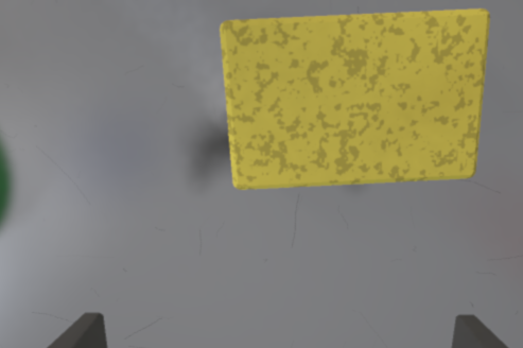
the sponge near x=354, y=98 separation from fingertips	80 millimetres
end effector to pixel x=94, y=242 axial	79 millimetres
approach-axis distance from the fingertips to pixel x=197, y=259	80 millimetres
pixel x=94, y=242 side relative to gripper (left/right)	left
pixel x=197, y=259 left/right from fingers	left 39 millimetres
